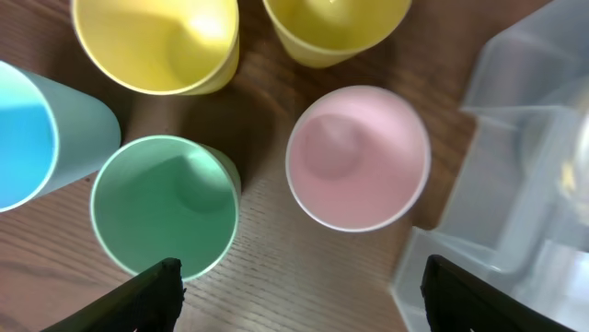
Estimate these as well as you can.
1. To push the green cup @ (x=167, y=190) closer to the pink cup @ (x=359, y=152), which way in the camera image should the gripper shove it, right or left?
Right
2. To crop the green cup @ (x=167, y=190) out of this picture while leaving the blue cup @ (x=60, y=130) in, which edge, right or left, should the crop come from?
Right
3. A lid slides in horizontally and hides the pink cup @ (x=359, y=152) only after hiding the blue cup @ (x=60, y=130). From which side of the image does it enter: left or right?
Left
